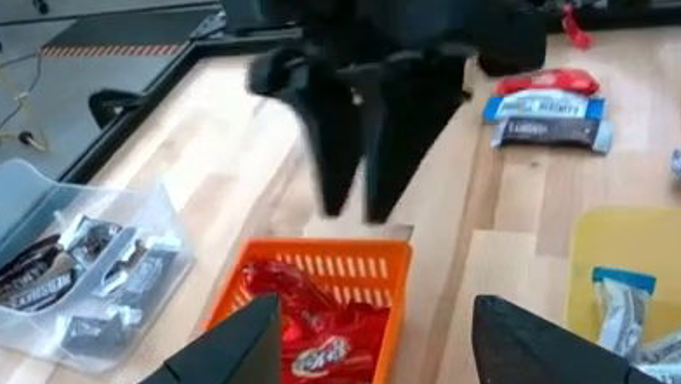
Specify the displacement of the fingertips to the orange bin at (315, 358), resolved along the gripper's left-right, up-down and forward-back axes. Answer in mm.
left: 18, down: 116 and forward: 161

